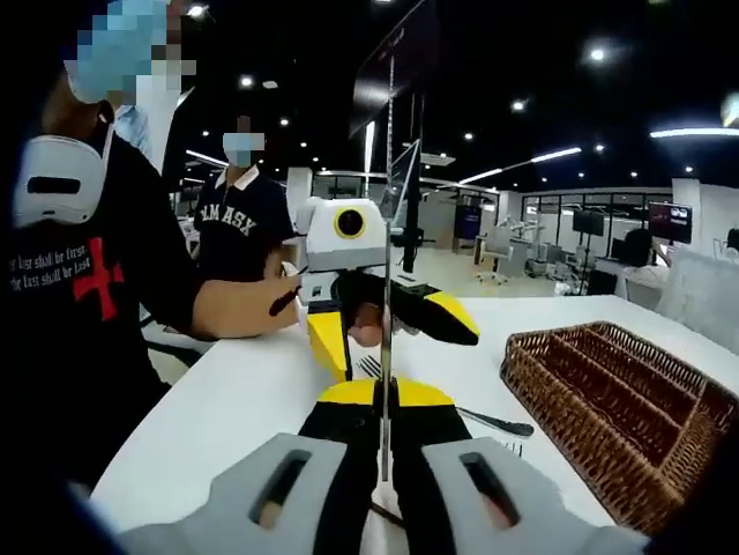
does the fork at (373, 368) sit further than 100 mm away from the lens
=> Yes.
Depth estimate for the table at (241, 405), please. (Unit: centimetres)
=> 18 cm.
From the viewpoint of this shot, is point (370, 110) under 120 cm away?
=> Yes.
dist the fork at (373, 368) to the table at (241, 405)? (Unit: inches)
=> 6 in.
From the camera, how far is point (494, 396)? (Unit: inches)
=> 9 in.
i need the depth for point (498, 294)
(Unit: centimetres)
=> 331 cm.
